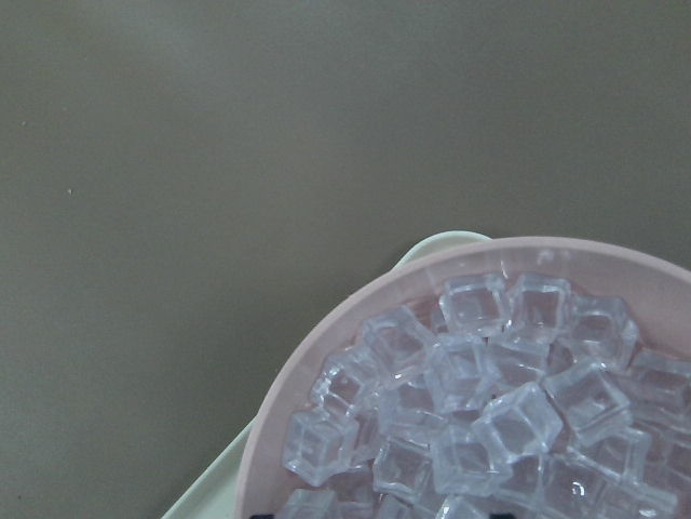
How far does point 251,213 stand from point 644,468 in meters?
0.222

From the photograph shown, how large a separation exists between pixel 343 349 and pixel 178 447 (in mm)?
141

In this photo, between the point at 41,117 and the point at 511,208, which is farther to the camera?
the point at 41,117

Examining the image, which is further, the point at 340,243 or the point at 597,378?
the point at 340,243

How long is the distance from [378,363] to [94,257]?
0.197 m

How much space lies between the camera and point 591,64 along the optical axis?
0.272 meters

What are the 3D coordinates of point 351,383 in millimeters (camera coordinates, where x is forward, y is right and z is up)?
(196, 2, -47)

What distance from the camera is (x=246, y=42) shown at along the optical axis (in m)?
0.301

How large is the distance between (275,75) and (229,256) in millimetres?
110

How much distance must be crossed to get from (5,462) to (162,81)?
0.797 ft

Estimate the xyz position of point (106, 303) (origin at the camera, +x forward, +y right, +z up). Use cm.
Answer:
(29.4, -14.0, -2.4)

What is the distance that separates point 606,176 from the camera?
0.264 m

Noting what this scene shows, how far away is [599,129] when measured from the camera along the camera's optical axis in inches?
10.52

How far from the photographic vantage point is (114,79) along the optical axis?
0.311 m

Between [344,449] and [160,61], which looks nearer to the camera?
[344,449]

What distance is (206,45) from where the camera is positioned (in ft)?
1.000

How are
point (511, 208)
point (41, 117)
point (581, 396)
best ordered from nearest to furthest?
point (581, 396) → point (511, 208) → point (41, 117)

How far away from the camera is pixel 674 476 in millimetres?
190

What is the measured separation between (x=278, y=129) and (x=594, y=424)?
218mm

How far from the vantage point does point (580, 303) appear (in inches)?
7.61

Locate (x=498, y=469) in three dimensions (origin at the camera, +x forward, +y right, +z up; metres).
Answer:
(0.191, 0.058, -0.079)

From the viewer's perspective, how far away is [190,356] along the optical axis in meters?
0.283

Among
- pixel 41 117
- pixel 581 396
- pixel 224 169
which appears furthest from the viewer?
pixel 41 117
